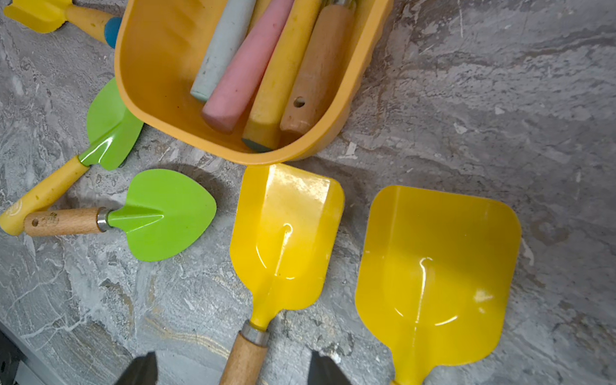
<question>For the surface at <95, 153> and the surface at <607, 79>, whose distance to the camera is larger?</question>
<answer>the surface at <95, 153></answer>
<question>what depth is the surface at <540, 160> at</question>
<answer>0.203 m</answer>
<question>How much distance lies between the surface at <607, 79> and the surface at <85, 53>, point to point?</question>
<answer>0.396 m</answer>
